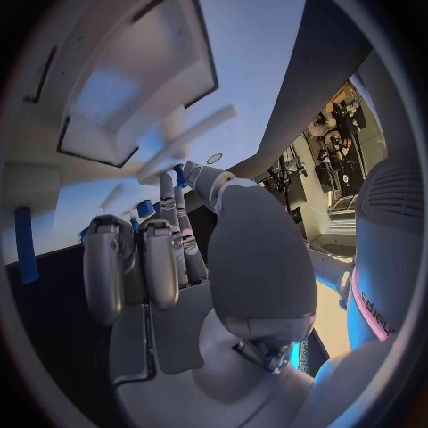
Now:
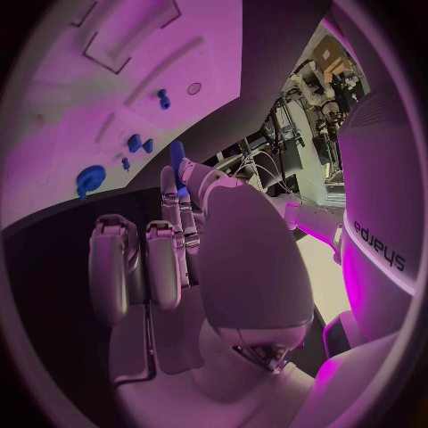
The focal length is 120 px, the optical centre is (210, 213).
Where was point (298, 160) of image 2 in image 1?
[302, 193]
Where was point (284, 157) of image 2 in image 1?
[290, 193]
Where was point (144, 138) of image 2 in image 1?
[154, 202]
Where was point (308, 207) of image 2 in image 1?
[316, 252]
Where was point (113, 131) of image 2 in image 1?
[121, 201]
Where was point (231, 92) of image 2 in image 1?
[248, 152]
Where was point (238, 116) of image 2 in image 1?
[250, 166]
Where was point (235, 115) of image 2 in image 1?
[247, 166]
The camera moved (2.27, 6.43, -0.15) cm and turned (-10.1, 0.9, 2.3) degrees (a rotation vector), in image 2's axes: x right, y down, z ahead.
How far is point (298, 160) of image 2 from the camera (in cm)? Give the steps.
Match in image 1: (302, 193)
Lens distortion: too large to triangulate
Estimated depth ≈ 123.4 cm
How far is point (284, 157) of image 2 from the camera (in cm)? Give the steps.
Match in image 1: (290, 193)
Lens distortion: too large to triangulate
Estimated depth ≈ 124.9 cm
